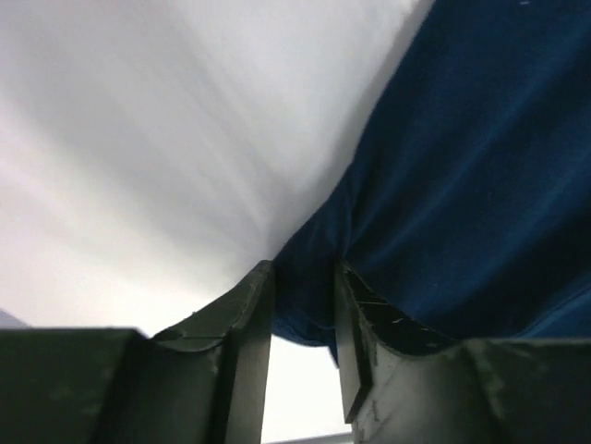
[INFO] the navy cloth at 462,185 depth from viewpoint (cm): 12.4
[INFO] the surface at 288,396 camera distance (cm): 24.3
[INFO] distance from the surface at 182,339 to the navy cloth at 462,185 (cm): 10.2
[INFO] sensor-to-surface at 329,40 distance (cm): 9.7
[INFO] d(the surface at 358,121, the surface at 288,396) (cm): 20.0
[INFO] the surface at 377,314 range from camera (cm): 8.8
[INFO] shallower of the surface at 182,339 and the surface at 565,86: surface at 182,339
